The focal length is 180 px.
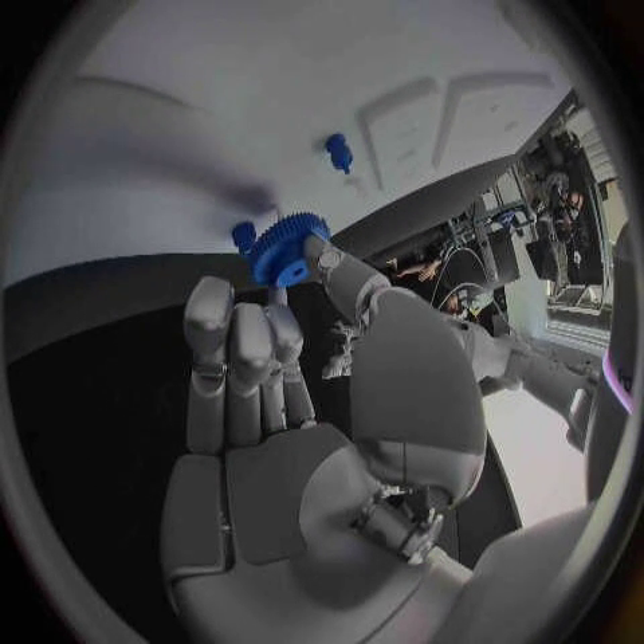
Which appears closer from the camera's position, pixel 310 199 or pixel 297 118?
pixel 297 118

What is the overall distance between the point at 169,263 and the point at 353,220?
0.788ft

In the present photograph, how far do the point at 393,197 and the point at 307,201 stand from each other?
132 millimetres

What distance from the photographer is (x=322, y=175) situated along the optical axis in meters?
0.129

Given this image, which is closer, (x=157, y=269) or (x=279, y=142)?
(x=279, y=142)

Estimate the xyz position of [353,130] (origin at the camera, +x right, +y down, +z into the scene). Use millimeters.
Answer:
(23, -100, 92)

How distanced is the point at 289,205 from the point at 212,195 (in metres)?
0.074

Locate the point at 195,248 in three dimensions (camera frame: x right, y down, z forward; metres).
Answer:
(-0.115, -0.055, 0.143)

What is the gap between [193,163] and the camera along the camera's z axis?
6.8cm

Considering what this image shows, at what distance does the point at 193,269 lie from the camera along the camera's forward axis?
0.182 meters

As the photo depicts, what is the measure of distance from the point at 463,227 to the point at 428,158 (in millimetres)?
1303

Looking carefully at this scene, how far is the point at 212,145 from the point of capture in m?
0.065

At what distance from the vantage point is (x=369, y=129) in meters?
0.085

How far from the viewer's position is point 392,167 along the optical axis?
135 millimetres

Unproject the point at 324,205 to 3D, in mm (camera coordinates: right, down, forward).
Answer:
(7, -100, 180)

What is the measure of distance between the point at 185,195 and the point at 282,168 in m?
0.065

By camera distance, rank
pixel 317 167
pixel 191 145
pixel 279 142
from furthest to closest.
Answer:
pixel 317 167 > pixel 279 142 > pixel 191 145

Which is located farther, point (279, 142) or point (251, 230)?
point (251, 230)

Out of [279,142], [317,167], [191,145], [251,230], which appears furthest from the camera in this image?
[251,230]

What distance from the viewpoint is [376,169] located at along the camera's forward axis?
13.6 centimetres

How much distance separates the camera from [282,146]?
0.088 metres

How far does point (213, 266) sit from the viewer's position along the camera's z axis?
20.5cm
